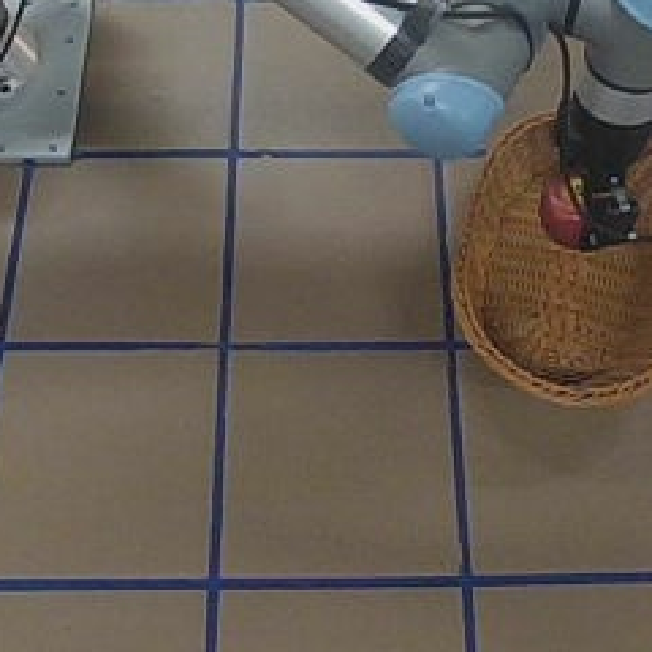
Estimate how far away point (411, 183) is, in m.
1.161
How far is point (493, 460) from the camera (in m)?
1.003
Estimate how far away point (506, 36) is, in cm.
74.7
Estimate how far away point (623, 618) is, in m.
0.930
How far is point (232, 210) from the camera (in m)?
1.147
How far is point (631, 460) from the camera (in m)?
1.003
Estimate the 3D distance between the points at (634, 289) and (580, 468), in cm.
20.4
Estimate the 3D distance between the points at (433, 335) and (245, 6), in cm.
50.8
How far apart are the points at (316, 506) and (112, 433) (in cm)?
22.1
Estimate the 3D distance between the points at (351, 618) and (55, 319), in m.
0.436
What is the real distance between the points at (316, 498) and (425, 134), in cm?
43.7
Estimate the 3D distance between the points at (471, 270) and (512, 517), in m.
0.248
